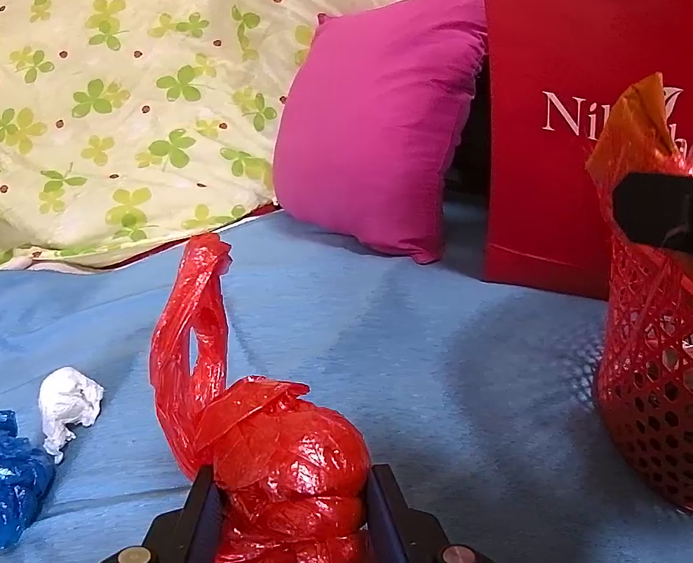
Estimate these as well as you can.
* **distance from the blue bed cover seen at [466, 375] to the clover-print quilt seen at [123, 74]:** 0.937 metres
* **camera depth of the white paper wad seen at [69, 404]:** 0.280 metres
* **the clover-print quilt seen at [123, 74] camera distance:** 0.801 metres
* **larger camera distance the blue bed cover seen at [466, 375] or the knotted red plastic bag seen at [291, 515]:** The blue bed cover
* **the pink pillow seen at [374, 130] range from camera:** 0.464 metres
